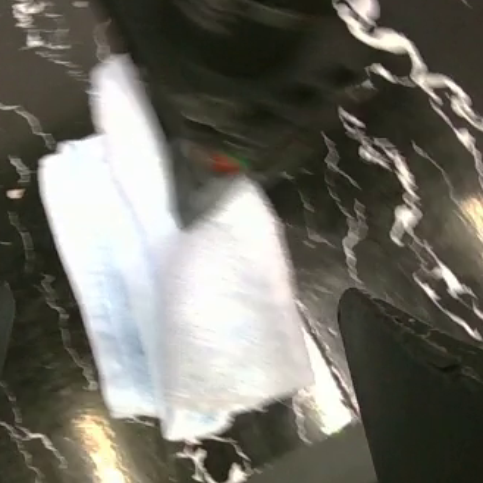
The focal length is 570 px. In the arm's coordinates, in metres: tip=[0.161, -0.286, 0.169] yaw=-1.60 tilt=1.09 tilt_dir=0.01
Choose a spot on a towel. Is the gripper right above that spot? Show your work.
Towel: pixel (188, 309)
Where the gripper would land: (201, 333)
Offset right in the picture ≈ -0.006 m
Offset up in the picture ≈ 0.012 m
Picture right, in the arm's axes = (cos(yaw), sin(yaw)) = (cos(-1.60), sin(-1.60)) = (-0.029, -1.000)
Picture up, in the arm's axes = (-sin(yaw), cos(yaw)) = (1.000, -0.029)
Move = offset right × picture right + offset up × picture up = -0.006 × (-0.029, -1.000) + 0.012 × (1.000, -0.029) = (0.012, 0.006) m
Goal = tip + move = (0.161, -0.286) + (0.012, 0.006) = (0.173, -0.280) m
Distance to move = √(0.012² + 0.006²) = 0.013 m
Lined up (within 0.02 m)? 0.013 < 0.02, so yes
